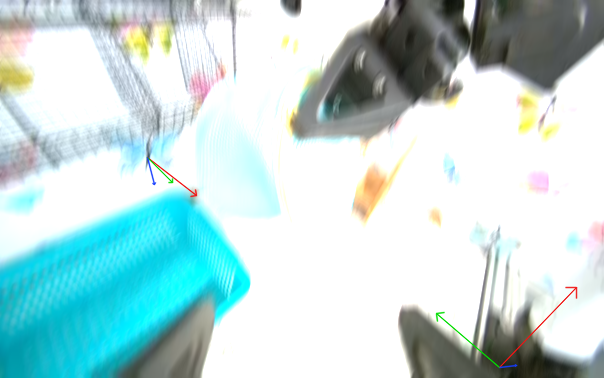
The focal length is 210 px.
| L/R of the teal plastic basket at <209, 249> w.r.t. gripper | Left. |
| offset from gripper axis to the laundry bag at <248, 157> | 3.7 centimeters left, then 4.5 centimeters up. |
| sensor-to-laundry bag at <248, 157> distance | 13.9 centimeters. |
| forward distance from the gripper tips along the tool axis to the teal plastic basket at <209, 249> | 26.7 centimeters. |
